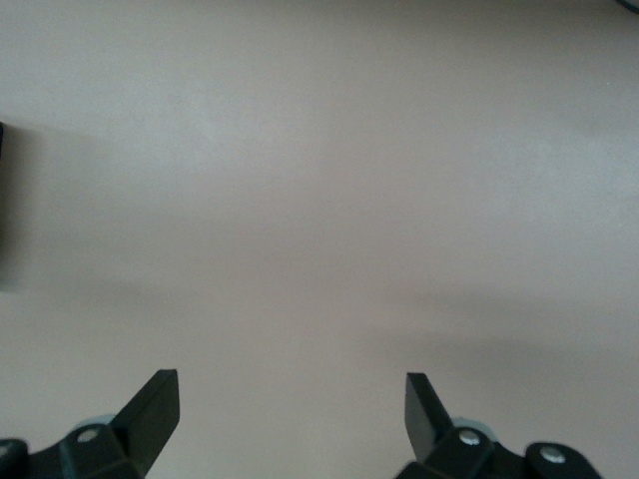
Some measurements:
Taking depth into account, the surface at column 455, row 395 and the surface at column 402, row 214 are 287mm apart.
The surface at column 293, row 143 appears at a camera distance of 545mm.
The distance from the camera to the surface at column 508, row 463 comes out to 101mm.
